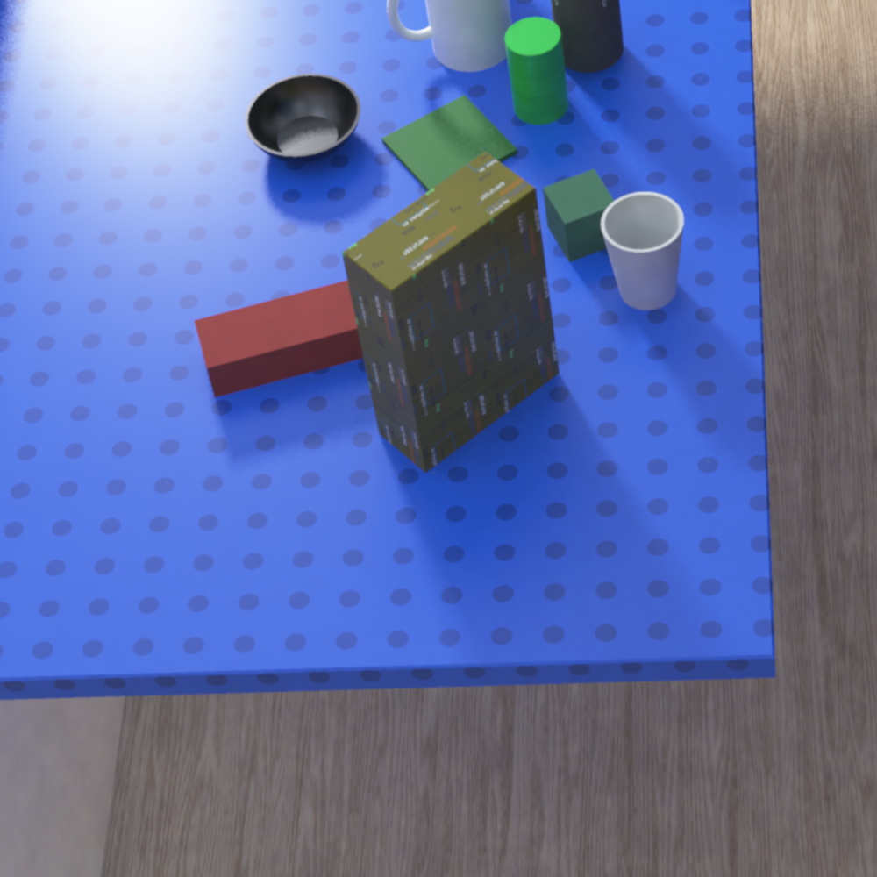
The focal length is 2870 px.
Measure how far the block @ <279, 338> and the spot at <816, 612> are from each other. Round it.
A string stretched from the block @ <279, 338> to the spot at <816, 612> would measure 3 ft.
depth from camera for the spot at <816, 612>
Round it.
The depth of the spot at <816, 612> is 10 ft.
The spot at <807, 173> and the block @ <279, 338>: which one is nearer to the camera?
Between the block @ <279, 338> and the spot at <807, 173>, the nearer to the camera turns out to be the block @ <279, 338>.
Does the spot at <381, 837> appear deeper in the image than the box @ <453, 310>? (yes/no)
Yes
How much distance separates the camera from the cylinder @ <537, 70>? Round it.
The distance between the lens and the cylinder @ <537, 70> is 8 ft.
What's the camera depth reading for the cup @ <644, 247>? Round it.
Seen from the camera, the cup @ <644, 247> lies at a depth of 8 ft.
